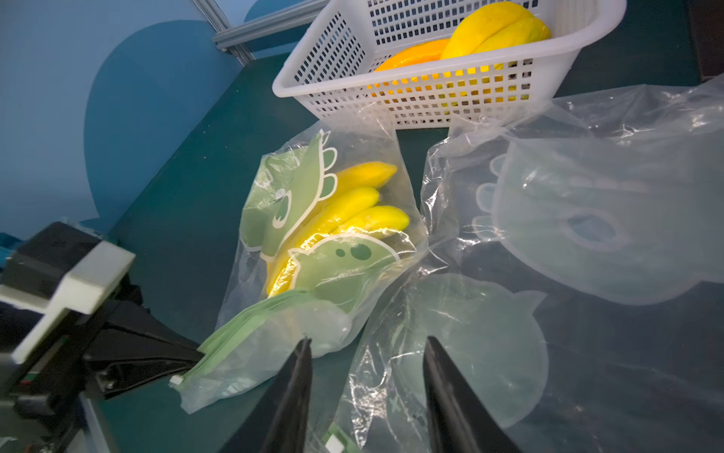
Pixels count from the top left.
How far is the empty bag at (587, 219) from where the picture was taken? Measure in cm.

21.2 centimetres

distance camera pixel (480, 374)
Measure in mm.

190 millimetres

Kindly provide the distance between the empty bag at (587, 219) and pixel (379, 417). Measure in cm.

22.8 centimetres

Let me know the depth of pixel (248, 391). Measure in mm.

252 millimetres

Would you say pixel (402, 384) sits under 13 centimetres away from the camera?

no

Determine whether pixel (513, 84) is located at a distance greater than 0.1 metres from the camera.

yes

